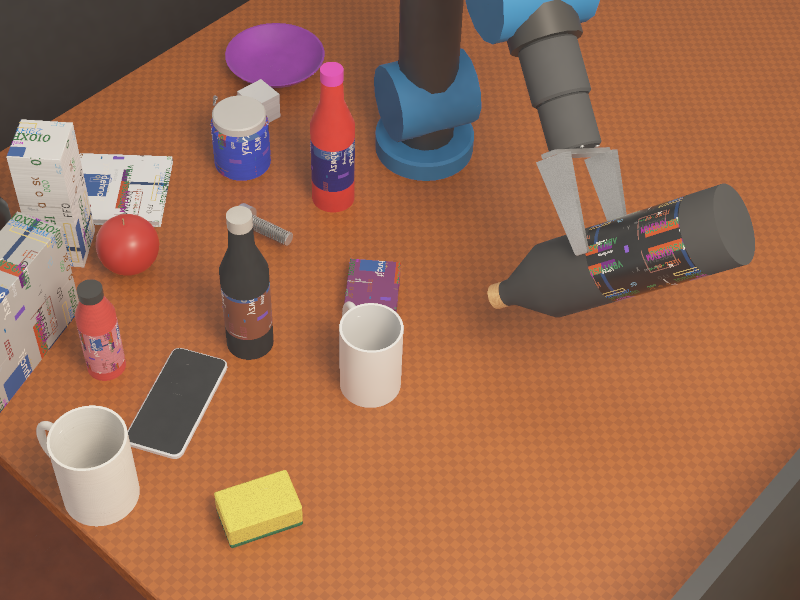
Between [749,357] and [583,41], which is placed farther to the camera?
[583,41]

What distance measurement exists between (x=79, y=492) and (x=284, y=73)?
32.49 inches

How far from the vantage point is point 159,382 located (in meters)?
1.652

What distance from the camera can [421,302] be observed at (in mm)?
1760

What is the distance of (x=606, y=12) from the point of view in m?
2.181

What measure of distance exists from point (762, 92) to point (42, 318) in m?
1.138

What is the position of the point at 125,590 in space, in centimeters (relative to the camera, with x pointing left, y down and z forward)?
(51.9, 54.9, 251.9)

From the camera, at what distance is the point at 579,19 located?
1.482 metres

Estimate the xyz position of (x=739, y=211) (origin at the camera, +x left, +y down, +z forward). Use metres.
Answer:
(-0.356, -0.093, 1.395)

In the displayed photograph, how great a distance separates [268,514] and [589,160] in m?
0.543

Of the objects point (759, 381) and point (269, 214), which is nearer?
point (759, 381)

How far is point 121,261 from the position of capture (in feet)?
5.667

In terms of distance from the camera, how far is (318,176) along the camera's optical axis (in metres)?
1.821

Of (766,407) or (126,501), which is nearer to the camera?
(126,501)

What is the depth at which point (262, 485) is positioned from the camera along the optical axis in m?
1.523

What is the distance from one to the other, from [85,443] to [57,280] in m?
0.229

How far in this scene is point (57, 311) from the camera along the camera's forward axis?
1.678m

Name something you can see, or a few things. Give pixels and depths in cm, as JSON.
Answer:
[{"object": "bottle", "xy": [99, 332], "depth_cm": 159.1}, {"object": "box", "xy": [53, 182], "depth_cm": 166.4}]
